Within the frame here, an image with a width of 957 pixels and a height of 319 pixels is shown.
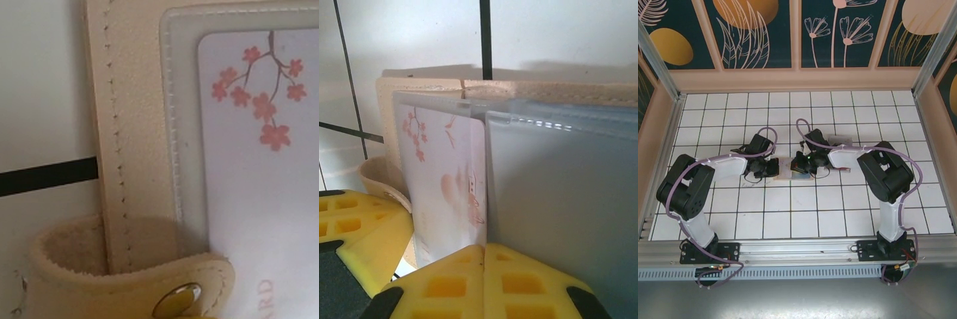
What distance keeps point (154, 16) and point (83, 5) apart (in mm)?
12

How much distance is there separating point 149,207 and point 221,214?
0.01 m

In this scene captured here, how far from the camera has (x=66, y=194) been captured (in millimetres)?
84

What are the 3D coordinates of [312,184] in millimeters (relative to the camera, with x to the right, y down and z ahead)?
(30, 5, 91)

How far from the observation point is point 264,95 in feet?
0.28

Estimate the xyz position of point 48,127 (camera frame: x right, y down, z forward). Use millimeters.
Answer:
(-19, -5, 81)

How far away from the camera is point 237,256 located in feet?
0.29

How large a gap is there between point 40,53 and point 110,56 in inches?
0.46

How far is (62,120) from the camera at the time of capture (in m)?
0.08

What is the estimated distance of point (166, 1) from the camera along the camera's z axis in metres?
0.08

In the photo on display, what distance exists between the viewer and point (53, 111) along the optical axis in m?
0.08

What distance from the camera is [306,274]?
0.09 m

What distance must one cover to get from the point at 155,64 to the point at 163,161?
0.056 ft

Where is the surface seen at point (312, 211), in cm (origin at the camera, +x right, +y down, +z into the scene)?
(3.0, 1.0, 9.2)

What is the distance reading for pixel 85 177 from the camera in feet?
0.28

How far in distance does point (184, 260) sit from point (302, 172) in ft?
0.10

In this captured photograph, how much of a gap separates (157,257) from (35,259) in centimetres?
2.1

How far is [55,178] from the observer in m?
0.08
